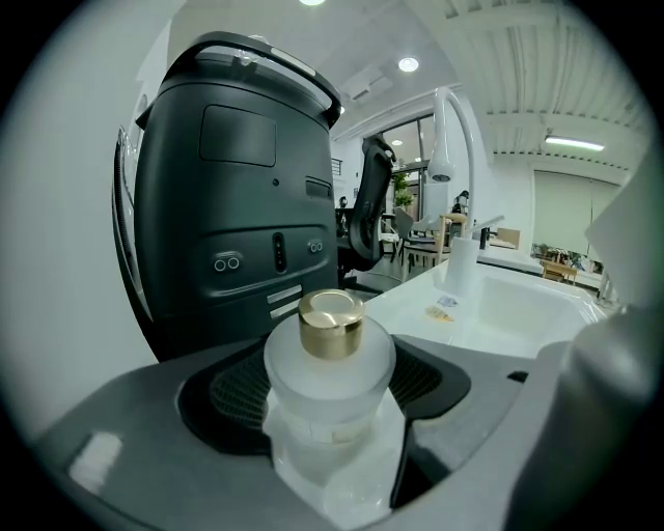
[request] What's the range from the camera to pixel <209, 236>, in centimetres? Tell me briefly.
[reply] 23.5 cm, roughly.
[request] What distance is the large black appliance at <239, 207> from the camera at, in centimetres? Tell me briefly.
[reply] It's 26.4 cm away.
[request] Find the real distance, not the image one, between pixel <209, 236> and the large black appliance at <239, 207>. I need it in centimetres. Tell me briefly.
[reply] I'd say 7.8 cm.
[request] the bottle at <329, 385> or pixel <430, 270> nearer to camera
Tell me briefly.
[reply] Should be the bottle at <329, 385>.
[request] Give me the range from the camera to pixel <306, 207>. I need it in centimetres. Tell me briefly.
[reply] Around 38.6 cm.
